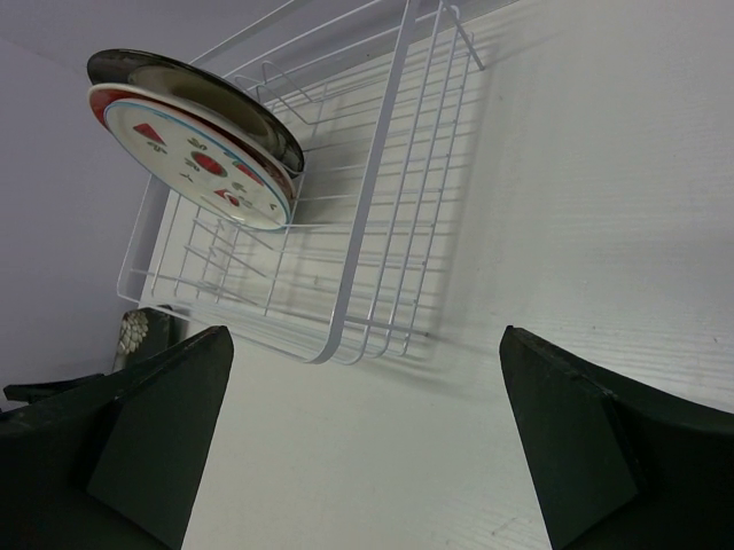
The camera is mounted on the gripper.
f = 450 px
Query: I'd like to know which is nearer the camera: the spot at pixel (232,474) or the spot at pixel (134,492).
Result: The spot at pixel (134,492)
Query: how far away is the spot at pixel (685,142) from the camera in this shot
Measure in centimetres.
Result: 26.0cm
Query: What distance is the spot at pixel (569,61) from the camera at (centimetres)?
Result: 32.7cm
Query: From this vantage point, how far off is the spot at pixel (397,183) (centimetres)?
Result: 42.1cm
